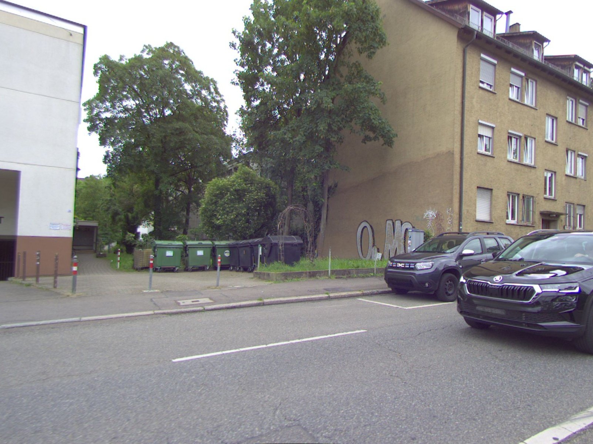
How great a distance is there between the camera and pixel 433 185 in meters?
15.9

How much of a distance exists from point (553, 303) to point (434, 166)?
39.1ft

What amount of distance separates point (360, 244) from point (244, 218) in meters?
7.49

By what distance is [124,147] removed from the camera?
1084 inches

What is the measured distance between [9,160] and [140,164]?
14380 millimetres

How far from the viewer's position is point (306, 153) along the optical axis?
634 inches

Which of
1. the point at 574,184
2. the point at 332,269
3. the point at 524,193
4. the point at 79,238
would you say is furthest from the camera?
the point at 79,238

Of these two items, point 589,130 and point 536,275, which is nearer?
point 536,275

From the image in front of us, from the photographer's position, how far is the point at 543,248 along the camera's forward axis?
23.0 ft

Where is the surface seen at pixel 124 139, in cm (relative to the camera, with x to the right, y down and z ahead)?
(-1254, -579, 2670)

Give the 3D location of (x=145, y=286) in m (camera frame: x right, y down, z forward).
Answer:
(-4.03, 1.66, 9.76)

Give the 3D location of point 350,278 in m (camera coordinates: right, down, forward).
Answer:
(1.75, 1.76, 11.83)

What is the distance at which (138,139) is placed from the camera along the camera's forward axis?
2783cm

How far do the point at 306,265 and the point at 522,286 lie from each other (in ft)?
24.8

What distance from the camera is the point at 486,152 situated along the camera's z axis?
1640cm

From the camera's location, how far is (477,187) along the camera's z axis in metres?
16.3

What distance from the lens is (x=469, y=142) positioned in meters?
15.9

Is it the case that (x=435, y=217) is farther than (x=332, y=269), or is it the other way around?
(x=435, y=217)

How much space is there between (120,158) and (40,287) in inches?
765

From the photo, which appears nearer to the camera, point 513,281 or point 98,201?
point 513,281

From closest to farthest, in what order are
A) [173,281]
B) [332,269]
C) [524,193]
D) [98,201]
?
1. [173,281]
2. [332,269]
3. [524,193]
4. [98,201]

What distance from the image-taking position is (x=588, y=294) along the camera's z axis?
458 centimetres

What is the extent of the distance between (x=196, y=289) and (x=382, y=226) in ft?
38.2
